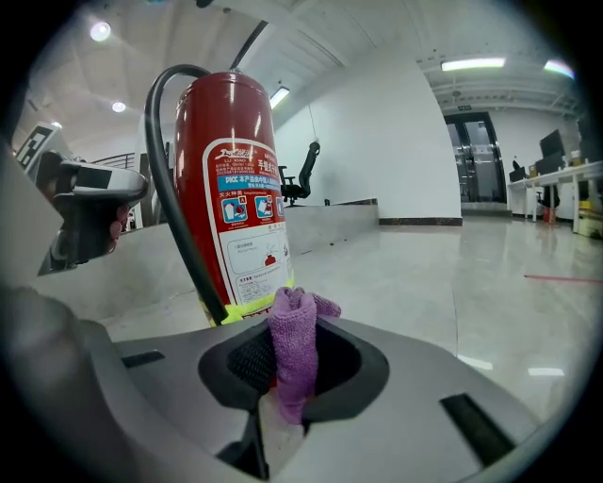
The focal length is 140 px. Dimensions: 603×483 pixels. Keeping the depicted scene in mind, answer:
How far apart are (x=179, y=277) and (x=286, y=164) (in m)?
3.032

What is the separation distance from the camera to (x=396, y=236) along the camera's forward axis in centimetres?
99.9

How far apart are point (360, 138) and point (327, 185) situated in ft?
2.894

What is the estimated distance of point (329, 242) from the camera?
102.1 centimetres

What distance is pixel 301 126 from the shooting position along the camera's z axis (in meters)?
2.306

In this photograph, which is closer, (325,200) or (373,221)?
(373,221)

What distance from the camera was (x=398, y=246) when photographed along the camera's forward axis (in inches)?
28.71

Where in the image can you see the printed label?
[247, 226]

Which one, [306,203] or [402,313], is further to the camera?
[306,203]

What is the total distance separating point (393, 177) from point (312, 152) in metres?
1.175

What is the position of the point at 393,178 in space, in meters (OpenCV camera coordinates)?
(1.174, -0.809, 1.492)

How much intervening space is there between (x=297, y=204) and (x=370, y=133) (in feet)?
5.832

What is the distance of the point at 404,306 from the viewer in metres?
0.271

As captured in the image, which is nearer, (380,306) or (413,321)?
(413,321)

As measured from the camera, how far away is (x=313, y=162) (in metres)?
1.988

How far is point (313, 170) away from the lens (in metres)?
2.380

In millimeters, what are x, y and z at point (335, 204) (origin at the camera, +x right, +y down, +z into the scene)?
(596, -638, 2212)

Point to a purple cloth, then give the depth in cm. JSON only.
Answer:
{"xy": [294, 344], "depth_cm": 7.2}

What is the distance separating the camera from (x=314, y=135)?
2.162 metres
